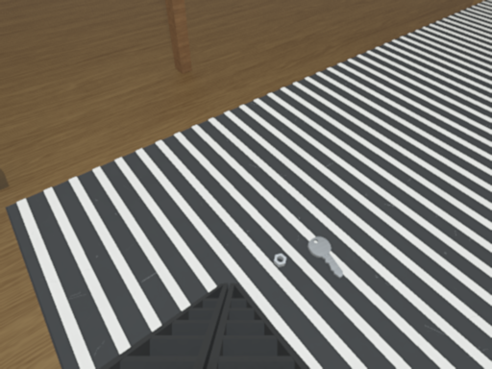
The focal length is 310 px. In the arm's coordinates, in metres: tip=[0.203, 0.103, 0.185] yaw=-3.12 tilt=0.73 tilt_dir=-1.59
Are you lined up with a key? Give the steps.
Key: pixel (324, 253)
Going straight down, the gripper lands at: (231, 354)
Offset right in the picture ~ 0.081 m
Offset up in the picture ~ 0.083 m
Picture right, in the arm's axes = (cos(yaw), sin(yaw)) = (cos(-3.12), sin(-3.12)) = (-1.000, -0.022)
Picture up, in the arm's axes = (-sin(yaw), cos(yaw)) = (0.022, -1.000)
Move = offset right * picture right + offset up * picture up = 0.081 * (-1.000, -0.022) + 0.083 * (0.022, -1.000) = (-0.079, -0.085) m
Goal = tip + move = (0.203, 0.103) + (-0.079, -0.085) = (0.124, 0.018) m
Distance to move = sqrt((-0.079)**2 + (-0.085)**2) = 0.116 m
Lined up (within 0.02 m)? 0.116 >= 0.02, so no
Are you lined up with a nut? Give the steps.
Nut: pixel (280, 263)
Going straight down, the gripper lands at: (231, 354)
Offset right in the picture ~ 0.040 m
Offset up in the picture ~ 0.071 m
Picture right, in the arm's axes = (cos(yaw), sin(yaw)) = (cos(-3.12), sin(-3.12)) = (-1.000, -0.022)
Picture up, in the arm's axes = (-sin(yaw), cos(yaw)) = (0.022, -1.000)
Move = offset right * picture right + offset up * picture up = 0.040 * (-1.000, -0.022) + 0.071 * (0.022, -1.000) = (-0.038, -0.072) m
Goal = tip + move = (0.203, 0.103) + (-0.038, -0.072) = (0.165, 0.031) m
Distance to move = sqrt((-0.038)**2 + (-0.072)**2) = 0.081 m
Lined up (within 0.02 m)? 0.081 >= 0.02, so no
